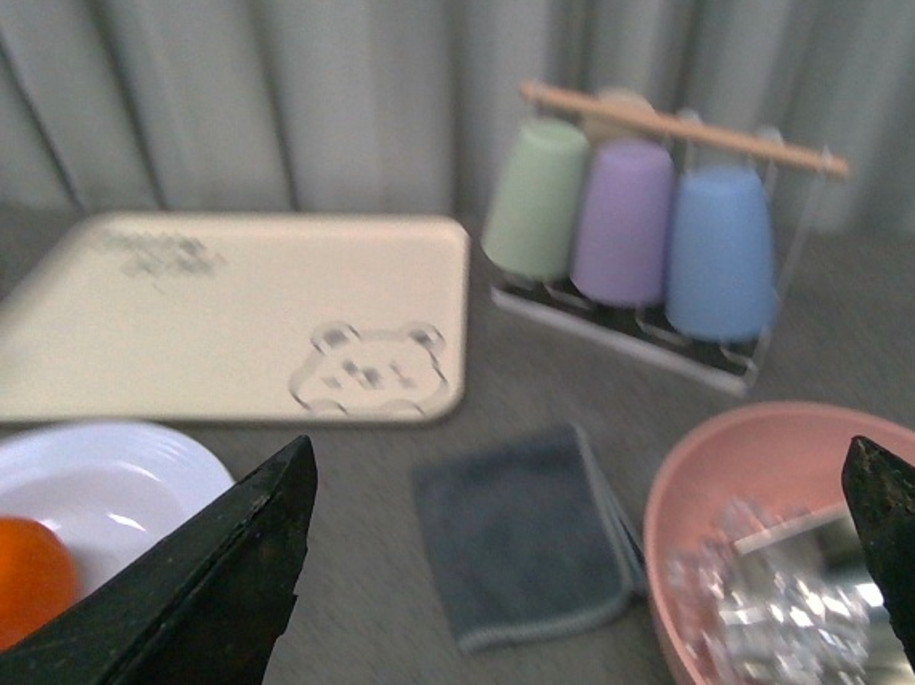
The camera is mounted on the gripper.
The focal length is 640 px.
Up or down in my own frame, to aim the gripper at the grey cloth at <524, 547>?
To aim directly at the grey cloth at <524, 547>, the end effector must shift, in its own frame, down.
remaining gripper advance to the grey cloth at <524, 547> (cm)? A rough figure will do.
Ignoring sideways offset, the grey cloth at <524, 547> is ahead of the fingertips along the gripper's axis by 18 cm.
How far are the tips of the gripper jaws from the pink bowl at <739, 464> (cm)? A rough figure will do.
The gap between the jaw tips and the pink bowl at <739, 464> is about 30 cm.
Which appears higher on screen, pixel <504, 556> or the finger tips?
In the photo, the finger tips appear higher than pixel <504, 556>.
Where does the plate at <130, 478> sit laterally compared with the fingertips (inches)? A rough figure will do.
In the left-right direction, the plate at <130, 478> is displaced from the claw by 10 in to the left.
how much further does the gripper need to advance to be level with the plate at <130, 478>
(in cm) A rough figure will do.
The remaining forward travel before the fingers are even with the plate at <130, 478> is 21 cm.
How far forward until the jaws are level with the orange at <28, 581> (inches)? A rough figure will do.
Only counting the approach direction, the orange at <28, 581> is forward of the fingertip plane by 5 in.
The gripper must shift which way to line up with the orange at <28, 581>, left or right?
Measured against the claw, the orange at <28, 581> lies left.
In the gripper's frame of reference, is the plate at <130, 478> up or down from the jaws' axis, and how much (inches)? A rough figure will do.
The up/down move of the end effector in its own frame that lines it up with the plate at <130, 478> is 9 in down.
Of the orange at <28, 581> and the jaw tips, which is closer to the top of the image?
The jaw tips are nearer the top of the image than the orange at <28, 581>.
